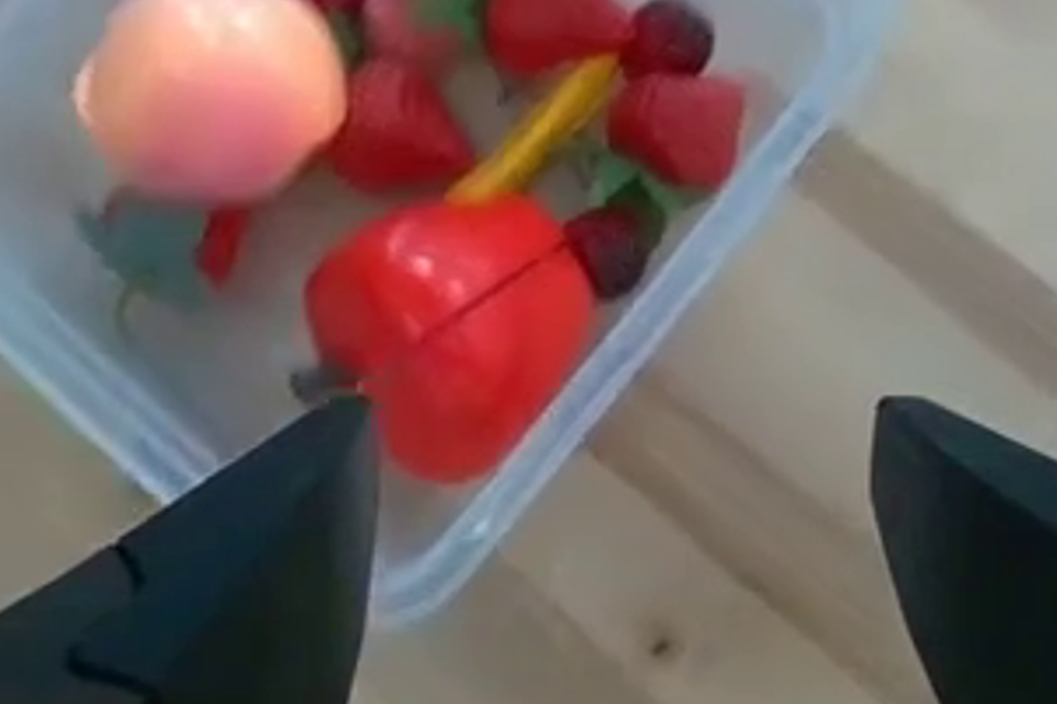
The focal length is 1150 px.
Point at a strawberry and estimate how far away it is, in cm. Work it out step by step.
Location: (673, 113)
Edge pixels: (607, 131), (740, 131)
Apparent size = 740 - 607 = 133 px
True size: about 3.0 cm
Distance from the camera = focal length * true size / apparent size = 1150 * 3.0 / 133 = 25.9 cm
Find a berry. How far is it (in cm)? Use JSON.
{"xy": [558, 22], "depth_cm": 25.9}
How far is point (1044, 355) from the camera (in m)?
0.264
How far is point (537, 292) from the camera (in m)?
0.238
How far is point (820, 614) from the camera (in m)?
0.257
